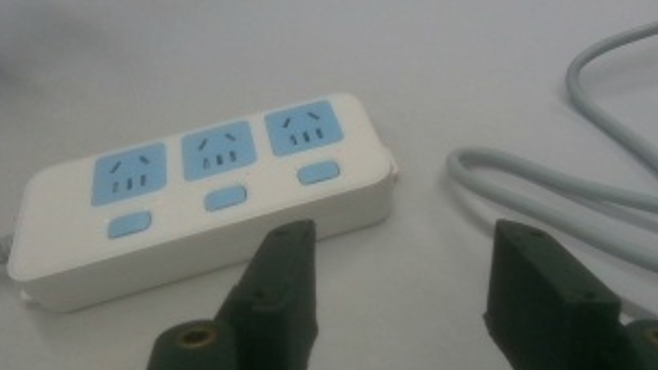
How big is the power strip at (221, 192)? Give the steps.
Real size ≈ 16.1 cm
Opposite edges: (14, 252), (381, 147)
Size in the image = √((381 − 14)² + (252 − 147)²) = 382 px
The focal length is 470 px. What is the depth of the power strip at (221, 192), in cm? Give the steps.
Distance = focal length × real size / size in the image = 470 × 16.1 / 382 = 19.8 cm
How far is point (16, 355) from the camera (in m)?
0.20
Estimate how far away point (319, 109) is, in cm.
23.6
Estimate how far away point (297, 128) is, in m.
0.23
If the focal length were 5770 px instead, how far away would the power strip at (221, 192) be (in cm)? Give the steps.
Distance = focal length × real size / size in the image = 5770 × 16.1 / 382 = 243.2 cm
